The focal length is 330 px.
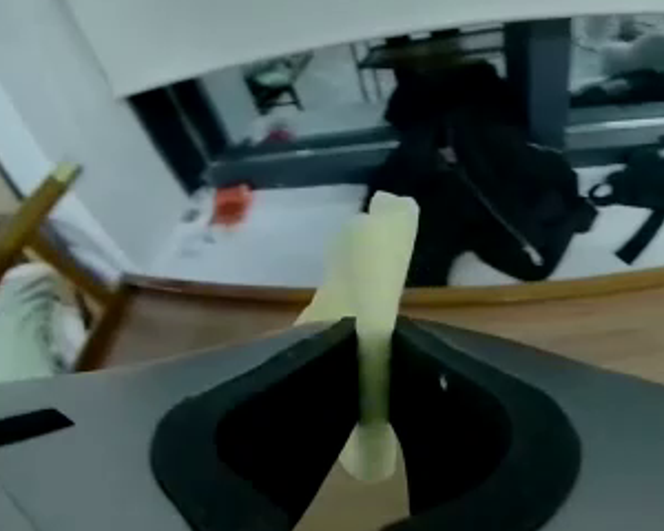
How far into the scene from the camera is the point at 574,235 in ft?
1.614

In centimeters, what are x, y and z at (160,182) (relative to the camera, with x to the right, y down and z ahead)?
(-45.3, -19.4, 82.3)

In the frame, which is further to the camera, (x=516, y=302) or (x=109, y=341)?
(x=109, y=341)

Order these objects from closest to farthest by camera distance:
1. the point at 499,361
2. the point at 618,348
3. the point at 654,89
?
the point at 499,361 < the point at 618,348 < the point at 654,89

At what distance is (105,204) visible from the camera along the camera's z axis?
693mm

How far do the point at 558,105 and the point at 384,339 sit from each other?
1.874 feet

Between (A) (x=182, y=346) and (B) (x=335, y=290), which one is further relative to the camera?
(A) (x=182, y=346)

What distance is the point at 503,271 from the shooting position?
529 mm

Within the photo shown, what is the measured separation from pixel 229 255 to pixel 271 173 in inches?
9.37

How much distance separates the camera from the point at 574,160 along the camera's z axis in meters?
0.562

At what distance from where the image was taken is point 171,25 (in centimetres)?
46.2

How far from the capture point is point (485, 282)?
539mm

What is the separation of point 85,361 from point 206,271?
0.454m

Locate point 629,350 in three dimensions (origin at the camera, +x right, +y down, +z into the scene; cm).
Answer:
(18.4, 6.9, 17.5)

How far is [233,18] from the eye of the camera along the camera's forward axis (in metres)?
0.428

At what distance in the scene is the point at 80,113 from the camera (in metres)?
0.587

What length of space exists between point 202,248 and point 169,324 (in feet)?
1.698

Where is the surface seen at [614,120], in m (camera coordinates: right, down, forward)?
(0.641, -0.286, 0.553)

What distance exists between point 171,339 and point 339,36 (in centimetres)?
44.4

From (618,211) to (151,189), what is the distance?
104.4cm

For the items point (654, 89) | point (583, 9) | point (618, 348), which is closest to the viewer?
point (618, 348)

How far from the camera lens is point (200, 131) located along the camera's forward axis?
2.955ft

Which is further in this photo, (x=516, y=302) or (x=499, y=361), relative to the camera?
(x=516, y=302)
